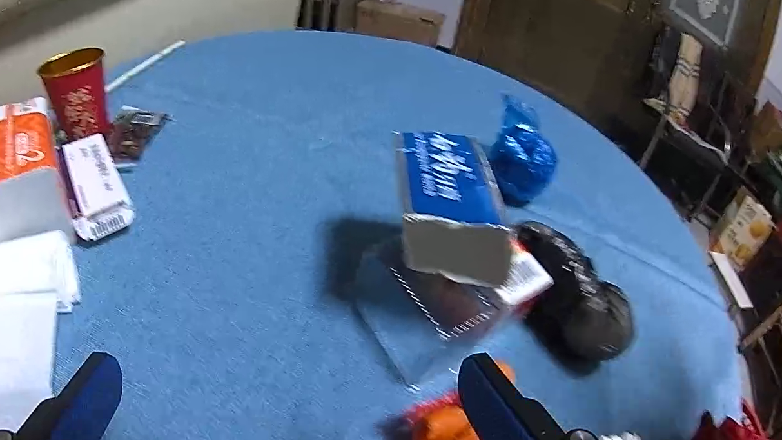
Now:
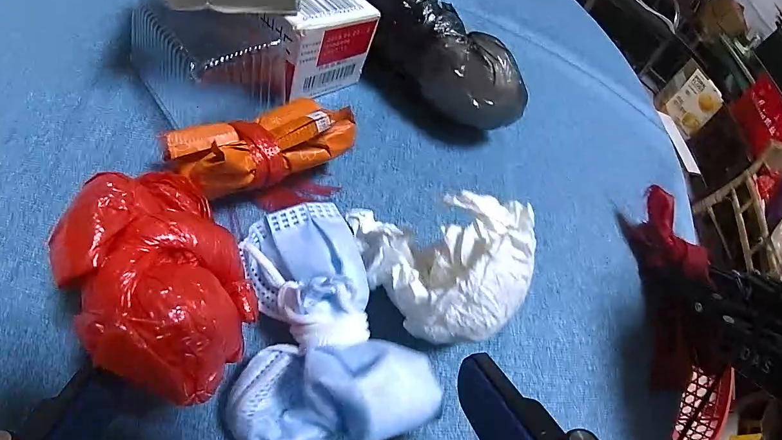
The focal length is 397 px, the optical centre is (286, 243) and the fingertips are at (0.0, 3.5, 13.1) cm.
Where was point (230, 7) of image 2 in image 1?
[459, 277]
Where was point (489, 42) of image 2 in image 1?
[616, 297]
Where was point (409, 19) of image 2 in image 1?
[565, 280]
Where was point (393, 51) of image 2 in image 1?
[548, 304]
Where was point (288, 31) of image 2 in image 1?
[496, 301]
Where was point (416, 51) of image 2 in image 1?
[567, 309]
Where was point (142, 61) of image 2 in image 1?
[361, 296]
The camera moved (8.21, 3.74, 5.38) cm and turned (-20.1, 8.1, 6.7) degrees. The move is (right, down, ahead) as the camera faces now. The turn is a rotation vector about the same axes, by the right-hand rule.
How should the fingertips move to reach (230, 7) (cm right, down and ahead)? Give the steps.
In image 1: (459, 277)
Lens distortion: too large to triangulate
Estimated depth ≈ 14.0 cm
Right of the camera ≈ -2.3 cm
Down from the camera ≈ -9.6 cm
From the fingertips = (right, down, depth) - fingertips = (-2.3, -9.6, 14.0) - (0.0, 3.5, 13.1) = (-2.3, -13.1, 0.9) cm
Between the fingers? no
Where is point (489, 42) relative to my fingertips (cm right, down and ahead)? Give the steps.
In image 1: (616, 297)
Lens distortion: too large to triangulate
Estimated depth ≈ 15.4 cm
Right of the camera ≈ 9.7 cm
Down from the camera ≈ -9.6 cm
From the fingertips = (right, down, depth) - fingertips = (9.7, -9.6, 15.4) - (0.0, 3.5, 13.1) = (9.7, -13.1, 2.3) cm
Between the fingers? no
